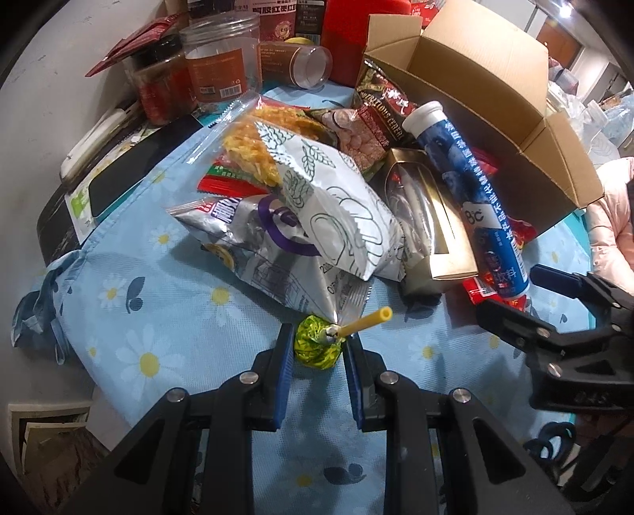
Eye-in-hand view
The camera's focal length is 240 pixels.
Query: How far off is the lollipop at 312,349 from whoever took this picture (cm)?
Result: 10.6
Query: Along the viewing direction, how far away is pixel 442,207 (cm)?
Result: 14.0
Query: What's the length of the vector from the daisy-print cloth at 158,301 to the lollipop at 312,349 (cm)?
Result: 11.1
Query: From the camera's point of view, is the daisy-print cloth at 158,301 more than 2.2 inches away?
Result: Yes
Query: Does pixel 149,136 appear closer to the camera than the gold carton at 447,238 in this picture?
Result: No
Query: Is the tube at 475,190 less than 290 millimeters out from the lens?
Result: Yes
